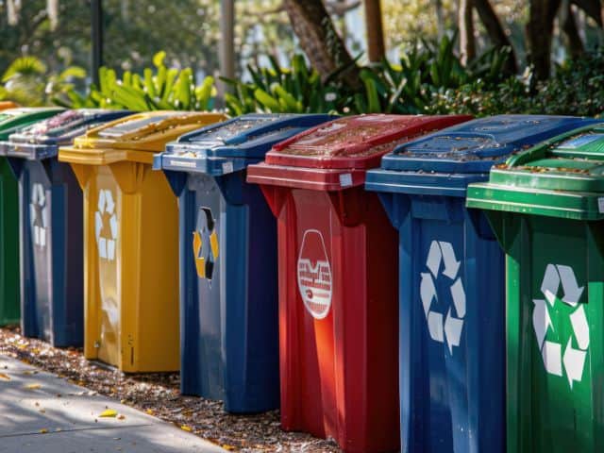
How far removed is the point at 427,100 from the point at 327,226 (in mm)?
5874

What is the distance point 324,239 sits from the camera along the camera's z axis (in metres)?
5.48

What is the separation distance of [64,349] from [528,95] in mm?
5174

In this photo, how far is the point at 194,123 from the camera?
7.35 metres

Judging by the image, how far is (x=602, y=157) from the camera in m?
4.28

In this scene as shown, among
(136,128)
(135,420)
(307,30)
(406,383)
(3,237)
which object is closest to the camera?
(406,383)

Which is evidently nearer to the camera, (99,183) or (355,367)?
(355,367)

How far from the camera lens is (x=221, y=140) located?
624cm

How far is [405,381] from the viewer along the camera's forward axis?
500 centimetres

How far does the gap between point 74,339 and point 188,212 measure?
6.88 feet

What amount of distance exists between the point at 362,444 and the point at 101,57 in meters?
10.8

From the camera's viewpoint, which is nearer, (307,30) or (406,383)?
(406,383)

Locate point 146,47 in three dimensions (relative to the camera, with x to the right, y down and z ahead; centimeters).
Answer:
(-617, -711, 4828)

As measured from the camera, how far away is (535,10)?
46.8 feet

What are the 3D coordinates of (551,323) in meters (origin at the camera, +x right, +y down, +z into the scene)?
(0.88, 0.34, 4.29)

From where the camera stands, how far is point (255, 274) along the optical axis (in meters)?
6.11

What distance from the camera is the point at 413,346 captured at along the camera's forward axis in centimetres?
498

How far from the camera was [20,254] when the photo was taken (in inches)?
348

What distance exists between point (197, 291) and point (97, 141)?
1284 mm

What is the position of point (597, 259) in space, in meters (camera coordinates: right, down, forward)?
(0.98, 0.11, 4.01)

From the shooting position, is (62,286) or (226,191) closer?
(226,191)

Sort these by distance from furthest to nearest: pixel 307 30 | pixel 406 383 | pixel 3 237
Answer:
pixel 307 30, pixel 3 237, pixel 406 383

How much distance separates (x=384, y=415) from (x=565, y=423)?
128 centimetres
